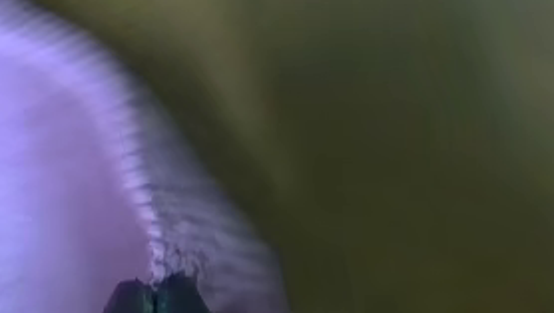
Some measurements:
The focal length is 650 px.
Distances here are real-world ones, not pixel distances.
The segment joining point (106, 10) and point (371, 38) has a length of 7.9 cm.
The camera is separated from point (371, 38) by 19.6 cm.
Point (220, 90) is at a depth of 17.3 cm.
The nearer to the camera, of point (84, 168) and point (297, 40), is point (84, 168).
The camera is separated from point (186, 42) by 17.1 cm.
